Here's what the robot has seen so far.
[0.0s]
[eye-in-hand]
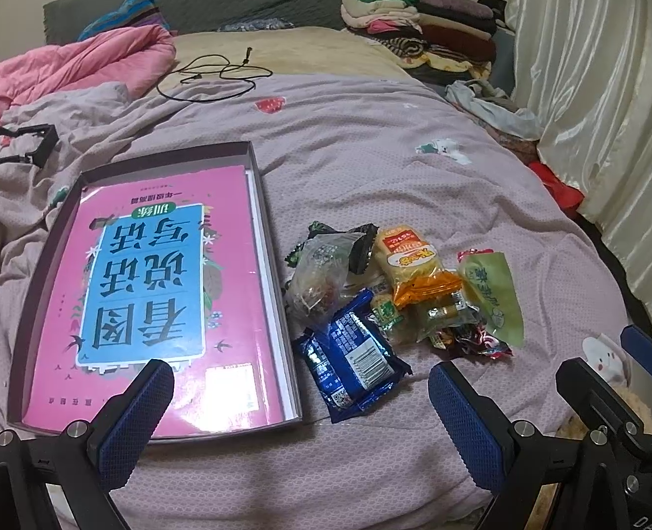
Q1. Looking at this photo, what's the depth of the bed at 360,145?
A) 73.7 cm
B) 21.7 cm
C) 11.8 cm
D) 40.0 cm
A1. D)

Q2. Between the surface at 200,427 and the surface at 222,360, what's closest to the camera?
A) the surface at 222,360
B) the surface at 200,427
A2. B)

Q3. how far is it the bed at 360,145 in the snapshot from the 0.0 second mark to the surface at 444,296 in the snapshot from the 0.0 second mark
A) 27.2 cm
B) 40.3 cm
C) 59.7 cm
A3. A)

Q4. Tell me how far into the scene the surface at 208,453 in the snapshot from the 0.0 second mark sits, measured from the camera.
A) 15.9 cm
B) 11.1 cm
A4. A)

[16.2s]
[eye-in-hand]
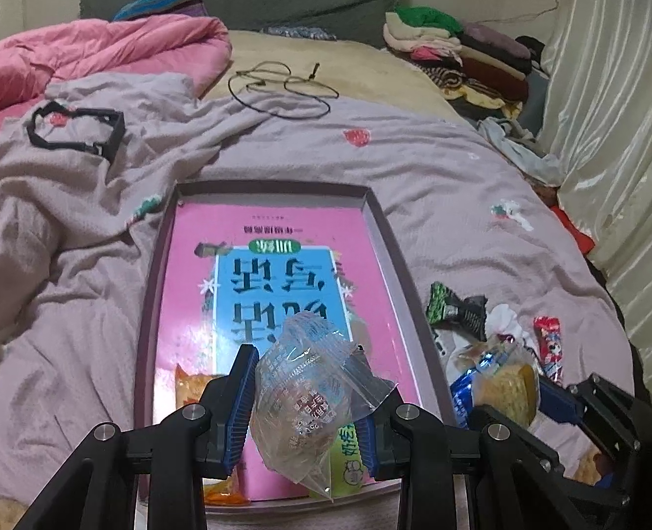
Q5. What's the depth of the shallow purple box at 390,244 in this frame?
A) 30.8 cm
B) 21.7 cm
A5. A)

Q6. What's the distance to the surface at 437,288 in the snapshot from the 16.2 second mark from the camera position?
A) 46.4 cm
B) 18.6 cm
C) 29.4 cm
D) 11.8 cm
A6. C)

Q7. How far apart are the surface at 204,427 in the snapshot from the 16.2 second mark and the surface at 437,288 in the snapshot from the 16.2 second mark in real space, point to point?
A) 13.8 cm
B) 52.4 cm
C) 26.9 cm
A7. C)

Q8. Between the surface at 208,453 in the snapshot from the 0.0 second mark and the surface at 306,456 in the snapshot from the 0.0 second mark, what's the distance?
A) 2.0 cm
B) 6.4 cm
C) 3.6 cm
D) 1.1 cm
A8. B)

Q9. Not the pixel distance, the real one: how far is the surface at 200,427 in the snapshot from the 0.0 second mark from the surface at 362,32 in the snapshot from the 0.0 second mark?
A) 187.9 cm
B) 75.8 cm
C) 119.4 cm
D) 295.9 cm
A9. A)

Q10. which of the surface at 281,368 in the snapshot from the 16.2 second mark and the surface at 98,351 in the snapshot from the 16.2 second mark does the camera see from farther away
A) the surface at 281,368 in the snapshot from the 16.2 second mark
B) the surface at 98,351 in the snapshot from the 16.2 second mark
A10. B)

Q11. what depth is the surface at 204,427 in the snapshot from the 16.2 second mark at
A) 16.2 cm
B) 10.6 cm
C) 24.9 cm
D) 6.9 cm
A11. D)

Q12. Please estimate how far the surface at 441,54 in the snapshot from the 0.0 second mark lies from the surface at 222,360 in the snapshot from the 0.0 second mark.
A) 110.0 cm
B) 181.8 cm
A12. B)

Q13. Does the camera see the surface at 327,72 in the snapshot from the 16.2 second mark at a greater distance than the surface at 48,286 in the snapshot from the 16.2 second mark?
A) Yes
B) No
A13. A)

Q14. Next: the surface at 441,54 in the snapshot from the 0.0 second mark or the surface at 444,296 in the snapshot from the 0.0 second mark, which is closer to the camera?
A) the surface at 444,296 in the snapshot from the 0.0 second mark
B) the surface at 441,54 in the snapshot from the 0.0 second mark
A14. A)

